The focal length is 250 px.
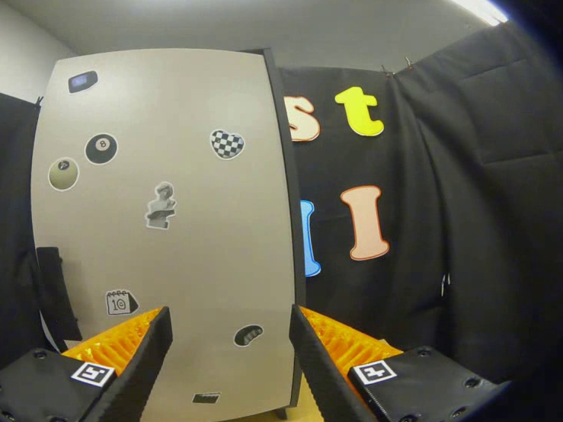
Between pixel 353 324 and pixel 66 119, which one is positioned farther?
pixel 353 324

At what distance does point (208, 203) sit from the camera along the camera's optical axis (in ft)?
1.000

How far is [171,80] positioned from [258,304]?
400 mm

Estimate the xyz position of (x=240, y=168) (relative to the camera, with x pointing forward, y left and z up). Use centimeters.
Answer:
(32.4, 5.5, 6.6)

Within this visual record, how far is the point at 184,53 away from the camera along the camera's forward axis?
298 millimetres

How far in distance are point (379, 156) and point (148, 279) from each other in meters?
0.973

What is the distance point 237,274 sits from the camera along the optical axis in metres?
0.317

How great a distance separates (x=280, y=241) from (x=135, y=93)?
1.066 feet

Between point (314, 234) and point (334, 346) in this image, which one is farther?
point (314, 234)

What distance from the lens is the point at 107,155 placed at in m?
0.246

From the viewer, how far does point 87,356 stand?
0.061 metres

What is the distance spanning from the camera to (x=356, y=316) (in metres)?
0.878

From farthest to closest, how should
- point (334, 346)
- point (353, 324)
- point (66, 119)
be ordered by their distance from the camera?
point (353, 324), point (66, 119), point (334, 346)

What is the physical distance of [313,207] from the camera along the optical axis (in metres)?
0.891

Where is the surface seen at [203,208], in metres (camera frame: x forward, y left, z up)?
(0.302, 0.100, 0.004)

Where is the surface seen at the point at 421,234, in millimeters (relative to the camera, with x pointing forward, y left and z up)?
(883, -585, -107)

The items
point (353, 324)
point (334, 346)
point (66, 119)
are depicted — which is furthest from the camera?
point (353, 324)

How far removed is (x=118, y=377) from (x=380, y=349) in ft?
0.371

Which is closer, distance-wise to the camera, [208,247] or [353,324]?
[208,247]

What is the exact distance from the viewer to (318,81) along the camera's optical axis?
98.4 centimetres

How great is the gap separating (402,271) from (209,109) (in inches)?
37.69

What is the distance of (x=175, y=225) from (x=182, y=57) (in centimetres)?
30.6

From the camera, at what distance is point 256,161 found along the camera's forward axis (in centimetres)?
33.4
